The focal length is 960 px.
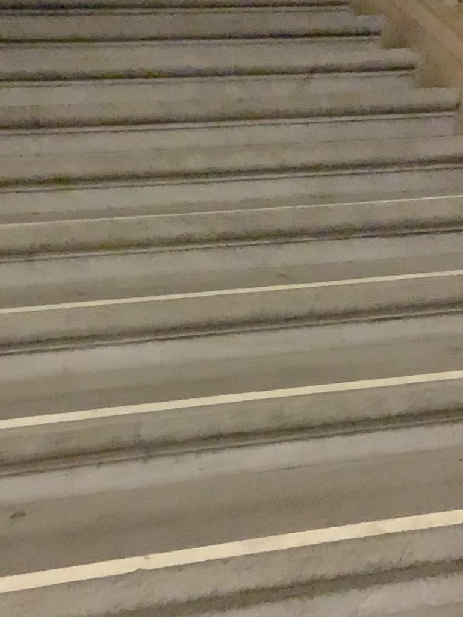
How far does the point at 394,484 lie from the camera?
1.81 m

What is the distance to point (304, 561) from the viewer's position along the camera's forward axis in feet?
5.14

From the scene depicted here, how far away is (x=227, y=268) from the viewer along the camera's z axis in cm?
234

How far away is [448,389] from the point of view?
1.97 meters

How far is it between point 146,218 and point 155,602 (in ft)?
3.91

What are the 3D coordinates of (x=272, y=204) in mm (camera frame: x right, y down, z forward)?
(112, -282, 2608)

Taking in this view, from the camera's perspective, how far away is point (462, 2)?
342 centimetres

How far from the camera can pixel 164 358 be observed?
2.05 meters

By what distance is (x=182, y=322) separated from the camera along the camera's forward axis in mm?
2149

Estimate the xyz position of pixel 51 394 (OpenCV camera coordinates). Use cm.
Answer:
(-36, 17, 194)

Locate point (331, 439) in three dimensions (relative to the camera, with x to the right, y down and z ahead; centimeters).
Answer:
(20, 26, 191)

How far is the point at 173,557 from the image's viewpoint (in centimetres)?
155

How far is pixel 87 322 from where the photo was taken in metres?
2.14
